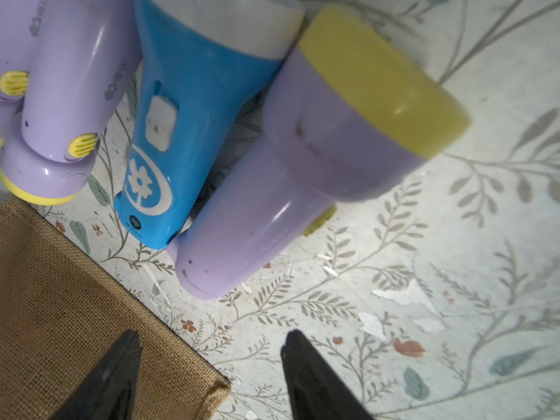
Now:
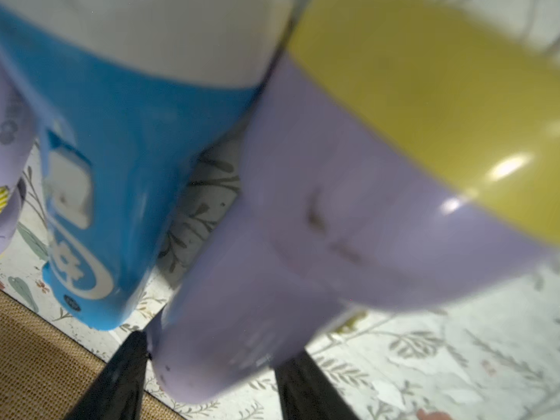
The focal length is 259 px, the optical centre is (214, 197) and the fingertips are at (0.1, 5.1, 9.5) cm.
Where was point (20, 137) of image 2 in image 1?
[116, 96]
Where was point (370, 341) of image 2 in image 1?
[358, 275]
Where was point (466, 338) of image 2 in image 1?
[431, 270]
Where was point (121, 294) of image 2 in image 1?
[174, 210]
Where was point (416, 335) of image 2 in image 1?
[393, 269]
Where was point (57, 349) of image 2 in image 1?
[101, 286]
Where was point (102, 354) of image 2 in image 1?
[138, 293]
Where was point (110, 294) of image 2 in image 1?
[167, 210]
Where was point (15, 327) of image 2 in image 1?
[70, 264]
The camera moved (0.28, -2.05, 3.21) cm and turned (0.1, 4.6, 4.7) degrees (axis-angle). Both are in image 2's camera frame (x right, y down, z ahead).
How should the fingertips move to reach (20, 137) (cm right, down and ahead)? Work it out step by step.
Same point in image 1: (116, 96)
Lens distortion: small
Corrected for the turn = (116, 96) rotated by (-0.1, -4.6, -4.7) degrees = (83, 102)
Parallax in x = 83 − 20 = 63 px
Pixels from centre = 83 − 214 = -131 px
Depth = (focal length × move right − pixels from centre × move ahead) / parallax = (259 × 0.28 − (-131) × 3.21) / 63 = (72.52 − (-420.51)) / 63 = 493.03 / 63 = 7.8 cm
Right of the camera = (x − centre x) × depth / focal length = (20 − 214) × 7.8 / 259 = -5.8 cm
Down from the camera = (y − centre y) × depth / focal length = (137 − 197) × 7.8 / 259 = -1.8 cm
From the fingertips = (right, down, depth) − fingertips = (-5.8, -1.8, 7.8) − (0.1, 5.1, 9.5) = (-5.9, -6.9, -1.7) cm
If I closed now, would that point be between the fingertips? no
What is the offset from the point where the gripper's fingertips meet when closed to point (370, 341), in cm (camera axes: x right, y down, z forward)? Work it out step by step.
Same point in image 1: (358, 275)
Lens distortion: small
Corrected for the turn = (358, 275) rotated by (-0.1, -4.6, -4.7) degrees = (338, 262)
Parallax in y = 262 − 341 = -79 px
Pixels from centre = 262 − 197 = 65 px
Depth = (focal length × move down − pixels from centre × move ahead) / parallax = (259 × (-2.05) − 65 × 3.21) / (-79) = (-530.95 − 208.65) / (-79) = -739.6 / (-79) = 9.4 cm
Right of the camera ≈ 5.7 cm
Down from the camera ≈ 4.9 cm
From the fingertips = (right, down, depth) − fingertips = (5.7, 4.9, 9.4) − (0.1, 5.1, 9.5) = (5.6, -0.2, -0.1) cm
If I closed now, would that point be between the fingertips? no
